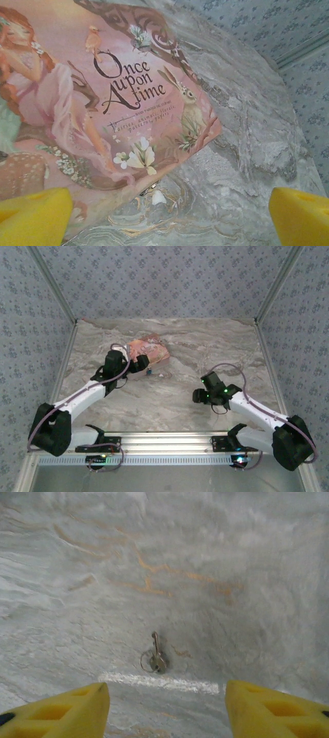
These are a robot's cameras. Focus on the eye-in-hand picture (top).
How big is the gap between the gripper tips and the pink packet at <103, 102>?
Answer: It measures 100mm.
